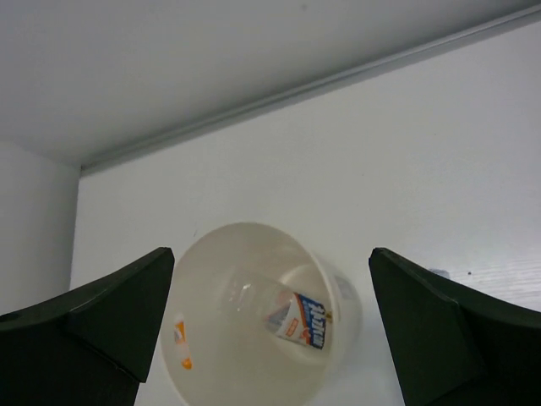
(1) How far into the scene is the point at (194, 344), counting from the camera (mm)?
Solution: 369mm
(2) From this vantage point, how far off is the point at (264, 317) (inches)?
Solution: 17.6in
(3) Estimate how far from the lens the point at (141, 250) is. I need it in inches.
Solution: 27.6in
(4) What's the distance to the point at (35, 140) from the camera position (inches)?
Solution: 31.4in
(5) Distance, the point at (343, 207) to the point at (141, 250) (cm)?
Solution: 43.2cm
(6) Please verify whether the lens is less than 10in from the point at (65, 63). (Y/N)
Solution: N
